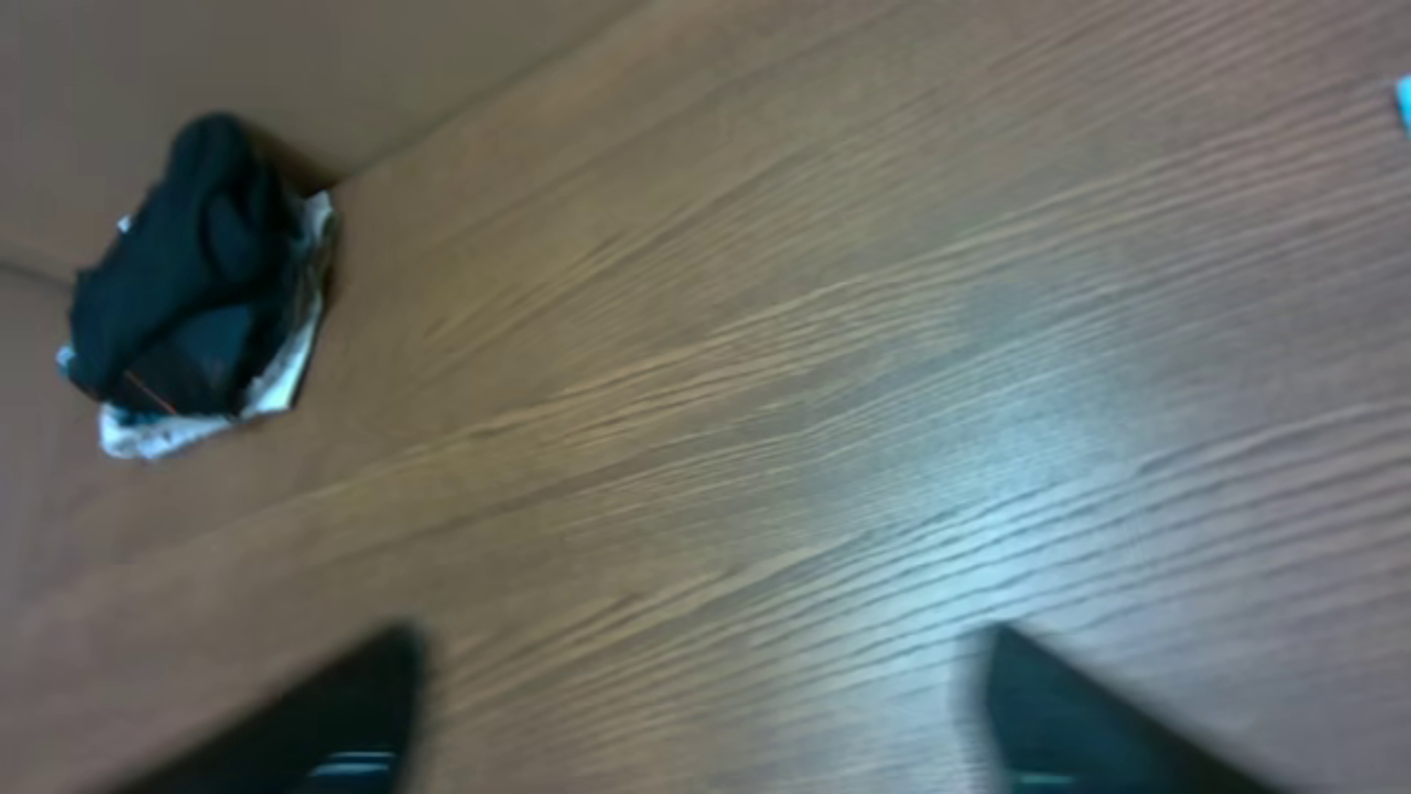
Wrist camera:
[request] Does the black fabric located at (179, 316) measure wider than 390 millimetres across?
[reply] Nope
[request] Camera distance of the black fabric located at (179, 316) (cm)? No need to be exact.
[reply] 65
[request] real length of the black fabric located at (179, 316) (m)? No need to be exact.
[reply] 0.27
